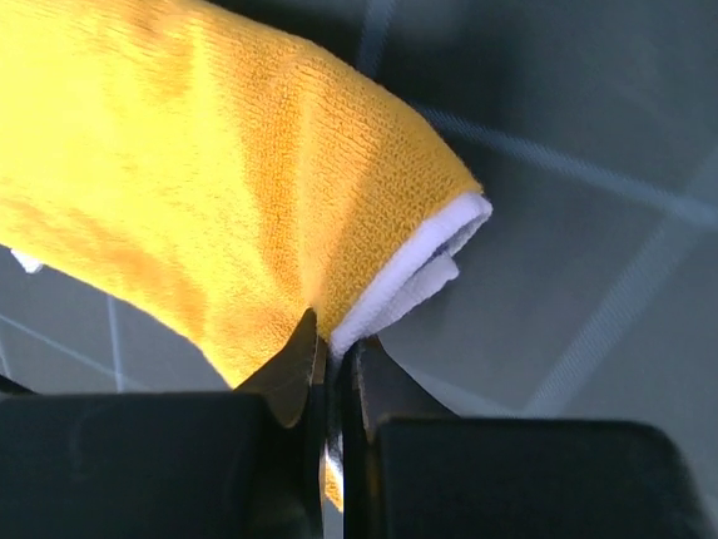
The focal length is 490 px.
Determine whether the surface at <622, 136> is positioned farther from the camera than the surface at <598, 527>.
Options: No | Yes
Yes
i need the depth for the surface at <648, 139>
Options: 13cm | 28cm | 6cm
13cm
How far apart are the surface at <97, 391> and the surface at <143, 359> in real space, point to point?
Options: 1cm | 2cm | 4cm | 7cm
7cm
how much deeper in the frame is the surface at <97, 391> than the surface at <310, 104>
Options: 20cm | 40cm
20cm
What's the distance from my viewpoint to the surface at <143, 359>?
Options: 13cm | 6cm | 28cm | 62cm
28cm
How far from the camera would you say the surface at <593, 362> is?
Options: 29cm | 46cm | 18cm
18cm
